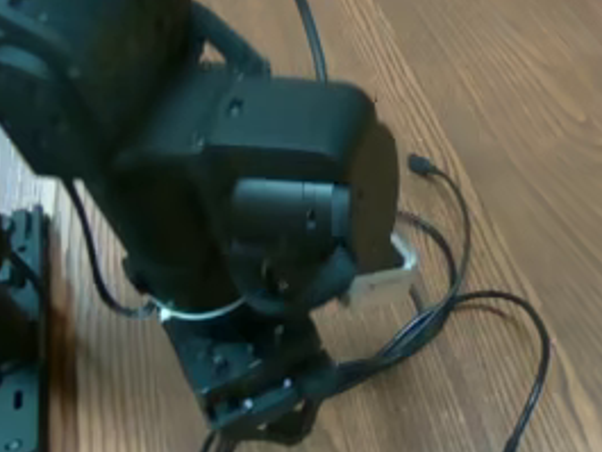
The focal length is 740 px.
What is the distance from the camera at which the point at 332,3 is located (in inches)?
33.13

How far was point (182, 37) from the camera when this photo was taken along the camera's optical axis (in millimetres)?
278

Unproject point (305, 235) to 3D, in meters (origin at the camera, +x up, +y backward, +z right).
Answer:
(-0.003, -0.261, 0.002)

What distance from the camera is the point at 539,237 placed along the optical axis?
573 millimetres

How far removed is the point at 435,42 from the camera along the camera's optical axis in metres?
0.761

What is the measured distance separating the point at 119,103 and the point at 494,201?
0.418m

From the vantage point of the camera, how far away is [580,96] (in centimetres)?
67.1

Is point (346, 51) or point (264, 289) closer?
point (264, 289)

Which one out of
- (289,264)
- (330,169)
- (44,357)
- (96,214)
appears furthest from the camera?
(96,214)

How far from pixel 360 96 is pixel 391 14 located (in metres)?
0.583

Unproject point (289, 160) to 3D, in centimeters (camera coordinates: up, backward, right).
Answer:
(2.2, -25.1, -0.3)

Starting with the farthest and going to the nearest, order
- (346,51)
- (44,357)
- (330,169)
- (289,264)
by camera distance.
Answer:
1. (346,51)
2. (44,357)
3. (289,264)
4. (330,169)

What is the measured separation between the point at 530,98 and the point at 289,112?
18.95 inches

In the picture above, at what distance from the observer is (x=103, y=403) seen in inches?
21.42

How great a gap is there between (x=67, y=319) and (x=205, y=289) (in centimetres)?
31.4

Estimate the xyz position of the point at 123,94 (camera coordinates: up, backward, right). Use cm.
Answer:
(4.4, -25.2, -5.9)

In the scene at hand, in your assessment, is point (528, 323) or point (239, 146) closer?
point (239, 146)

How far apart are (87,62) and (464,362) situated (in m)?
0.363

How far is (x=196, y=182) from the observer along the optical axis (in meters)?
0.271

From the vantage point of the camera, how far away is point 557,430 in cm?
46.8

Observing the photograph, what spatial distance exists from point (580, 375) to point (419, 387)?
11.0 centimetres

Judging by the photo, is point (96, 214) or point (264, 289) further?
point (96, 214)

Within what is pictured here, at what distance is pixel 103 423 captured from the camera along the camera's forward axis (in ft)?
1.746
